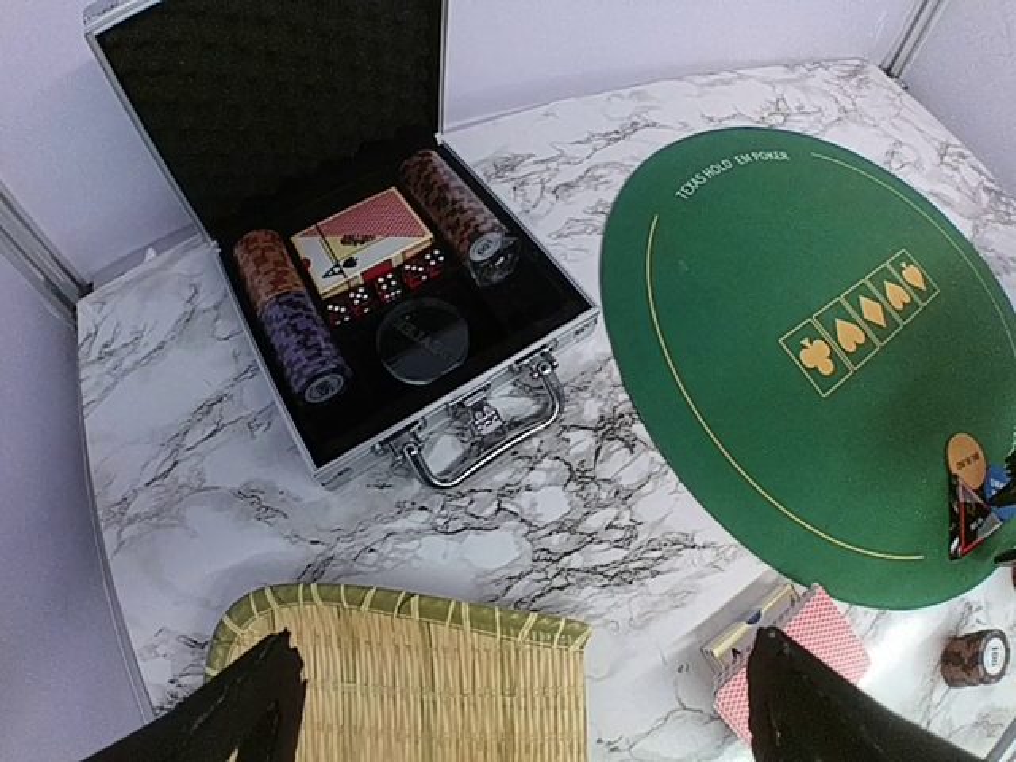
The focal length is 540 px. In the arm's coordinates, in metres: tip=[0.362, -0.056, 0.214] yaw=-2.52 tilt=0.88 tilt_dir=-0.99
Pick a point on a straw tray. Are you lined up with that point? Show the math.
Straw tray: at (429, 683)
Where the gripper would land, going straight down: (505, 646)
Offset right in the picture ≈ -0.041 m
Offset up in the picture ≈ -0.022 m
Picture right, in the arm's axes = (cos(yaw), sin(yaw)) = (cos(-2.52), sin(-2.52)) = (-0.813, -0.582)
Picture up, in the arm's axes = (-sin(yaw), cos(yaw)) = (0.582, -0.813)
Move = offset right · picture right + offset up · picture up = -0.041 · (-0.813, -0.582) + (-0.022) · (0.582, -0.813) = (0.021, 0.042) m
New position = tip + move = (0.362, -0.056) + (0.021, 0.042) = (0.383, -0.014) m
Distance to move = √(0.021² + 0.042²) = 0.047 m
Lined up (within 0.02 m)? 0.047 ≥ 0.02, so no
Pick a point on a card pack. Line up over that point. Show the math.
Card pack: at (365, 238)
Where the gripper would land, going straight down: (505, 646)
Offset right in the picture ≈ -0.100 m
Offset up in the picture ≈ 0.265 m
Picture right, in the arm's axes = (cos(yaw), sin(yaw)) = (cos(-2.52), sin(-2.52)) = (-0.813, -0.582)
Picture up, in the arm's axes = (-sin(yaw), cos(yaw)) = (0.582, -0.813)
Move = offset right · picture right + offset up · picture up = -0.100 · (-0.813, -0.582) + 0.265 · (0.582, -0.813) = (0.236, -0.157) m
New position = tip + move = (0.362, -0.056) + (0.236, -0.157) = (0.598, -0.213) m
Distance to move = √(0.236² + (-0.157)²) = 0.283 m
Lined up before moving (within 0.02 m)? 0.283 ≥ 0.02, so no
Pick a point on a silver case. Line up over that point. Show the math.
Silver case: at (426, 343)
Where the gripper would land, going straight down: (505, 646)
Offset right in the picture ≈ -0.051 m
Offset up in the picture ≈ 0.186 m
Picture right, in the arm's axes = (cos(yaw), sin(yaw)) = (cos(-2.52), sin(-2.52)) = (-0.813, -0.582)
Picture up, in the arm's axes = (-sin(yaw), cos(yaw)) = (0.582, -0.813)
Move = offset right · picture right + offset up · picture up = -0.051 · (-0.813, -0.582) + 0.186 · (0.582, -0.813) = (0.150, -0.122) m
New position = tip + move = (0.362, -0.056) + (0.150, -0.122) = (0.512, -0.178) m
Distance to move = √(0.150² + (-0.122)²) = 0.193 m
Lined up before moving (within 0.02 m)? 0.193 ≥ 0.02, so no
